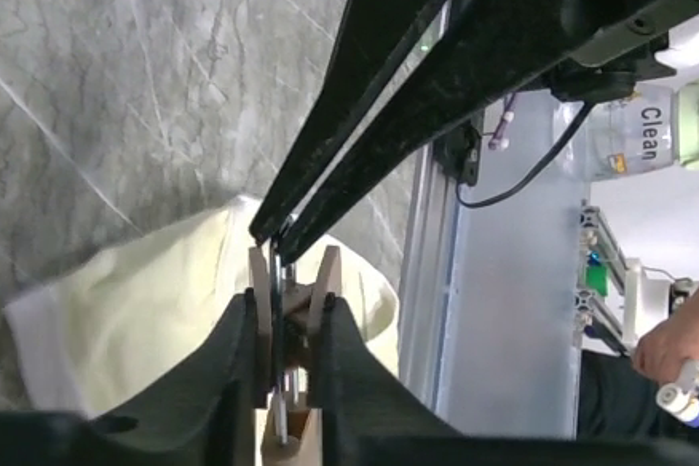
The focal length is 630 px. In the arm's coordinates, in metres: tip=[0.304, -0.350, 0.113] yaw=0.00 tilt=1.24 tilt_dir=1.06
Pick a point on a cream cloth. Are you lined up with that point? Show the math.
Cream cloth: pixel (102, 331)
Spot straight below the gripper: (55, 300)
Error right in the image: about 0.019 m
Error up in the image: about -0.011 m
Image right, in the arm's axes = (cos(yaw), sin(yaw)) = (cos(0.00), sin(0.00)) = (1.000, 0.000)
Image up, in the arm's axes = (-sin(yaw), cos(yaw)) = (0.000, 1.000)
Move = error right * image right + error up * image up = 0.019 * (1.000, 0.000) + (-0.011) * (0.000, 1.000) = (0.019, -0.011) m
Target = tip + move = (0.304, -0.350) + (0.019, -0.011) = (0.323, -0.361) m
Distance to move = sqrt(0.019^2 + (-0.011)^2) = 0.022 m
Lined up (within 0.02 m)? 0.022 >= 0.02, so no
